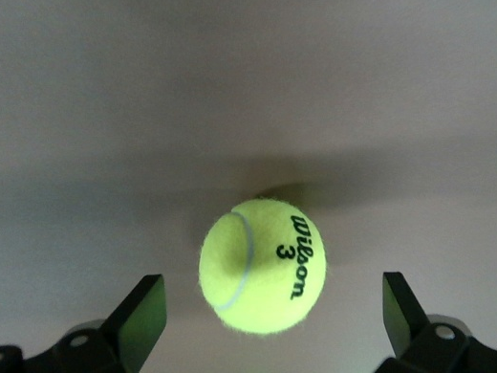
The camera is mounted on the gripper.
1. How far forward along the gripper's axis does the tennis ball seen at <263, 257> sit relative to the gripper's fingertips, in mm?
7 millimetres.
